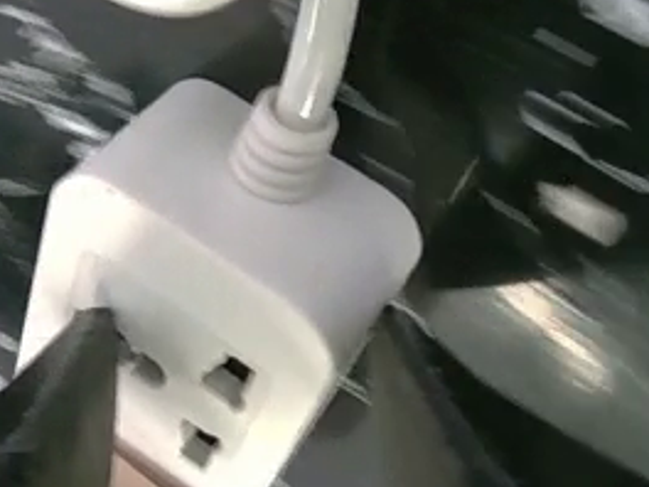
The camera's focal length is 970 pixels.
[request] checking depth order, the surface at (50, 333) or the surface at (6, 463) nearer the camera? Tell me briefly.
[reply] The surface at (6, 463), I think.
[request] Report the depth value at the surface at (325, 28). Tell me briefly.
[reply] It's roughly 4.6 inches from the lens.
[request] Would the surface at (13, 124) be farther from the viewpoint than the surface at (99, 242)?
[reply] yes
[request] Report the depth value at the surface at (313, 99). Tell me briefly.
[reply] It's 4.8 inches away.
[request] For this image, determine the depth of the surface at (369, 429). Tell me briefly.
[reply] About 7.1 inches from the camera.
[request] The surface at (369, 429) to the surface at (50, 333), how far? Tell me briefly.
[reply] Around 2.5 inches.
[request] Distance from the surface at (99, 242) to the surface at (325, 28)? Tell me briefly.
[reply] Roughly 1.7 inches.
